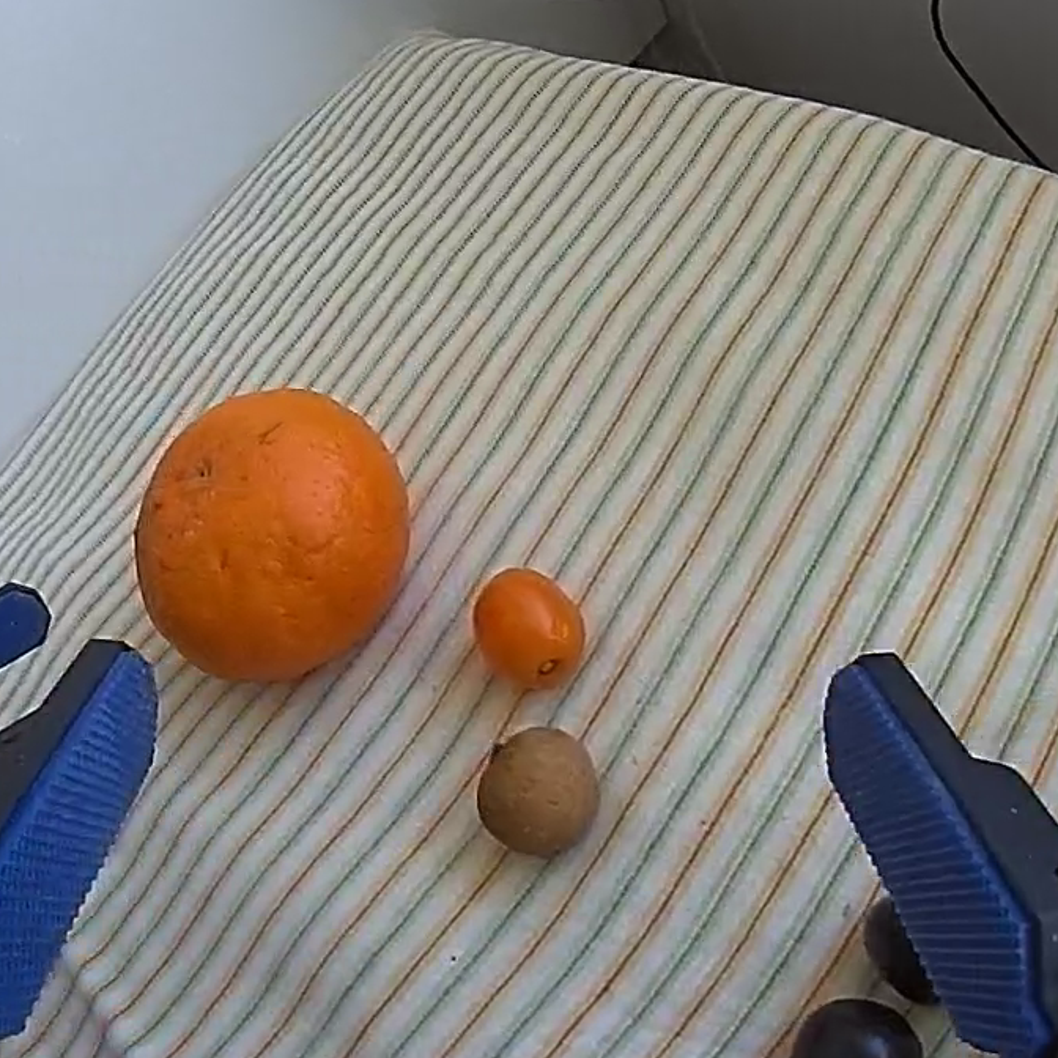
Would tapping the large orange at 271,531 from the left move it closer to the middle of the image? yes
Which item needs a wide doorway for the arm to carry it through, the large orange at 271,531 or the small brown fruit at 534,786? the large orange
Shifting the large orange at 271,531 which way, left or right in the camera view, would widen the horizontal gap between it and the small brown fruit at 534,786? left
